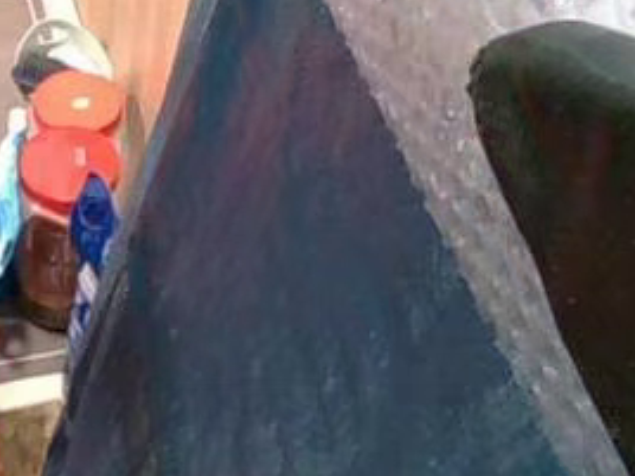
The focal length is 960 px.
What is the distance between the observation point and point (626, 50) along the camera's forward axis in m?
0.093

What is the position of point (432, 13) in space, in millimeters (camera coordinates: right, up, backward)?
(20, 41, -172)

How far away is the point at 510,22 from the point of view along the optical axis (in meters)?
0.145

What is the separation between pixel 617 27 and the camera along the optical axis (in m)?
0.123

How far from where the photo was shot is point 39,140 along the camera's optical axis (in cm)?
89.2

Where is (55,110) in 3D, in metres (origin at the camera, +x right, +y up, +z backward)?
(-0.260, 0.128, -0.924)

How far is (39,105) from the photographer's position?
0.925 m

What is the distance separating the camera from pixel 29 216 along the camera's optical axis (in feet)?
2.880

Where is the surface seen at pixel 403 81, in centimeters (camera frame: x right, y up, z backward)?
(1.7, 3.2, -19.5)

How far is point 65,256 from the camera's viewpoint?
890mm

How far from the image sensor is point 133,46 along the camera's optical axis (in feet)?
3.171

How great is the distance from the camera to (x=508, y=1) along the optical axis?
145mm
